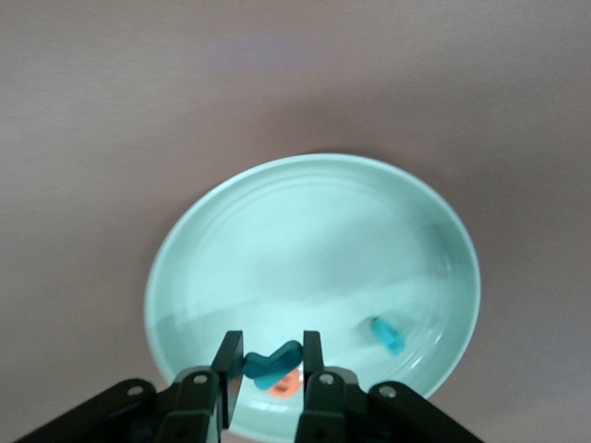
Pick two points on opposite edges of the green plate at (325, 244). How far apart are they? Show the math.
Actual size ≈ 18.7 cm
Edges: (155, 261), (479, 281)
Size in the image = sqrt((479 - 155)^2 + (281 - 261)^2) = 325 px
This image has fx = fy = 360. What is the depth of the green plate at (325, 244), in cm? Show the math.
Distance = focal length * actual size / size in the image = 360 * 18.7 / 325 = 20.7 cm
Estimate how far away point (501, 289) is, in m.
0.247
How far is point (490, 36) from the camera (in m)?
0.193
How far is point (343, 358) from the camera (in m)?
0.251
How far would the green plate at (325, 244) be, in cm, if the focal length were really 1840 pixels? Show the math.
Distance = focal length * actual size / size in the image = 1840 * 18.7 / 325 = 105.9 cm
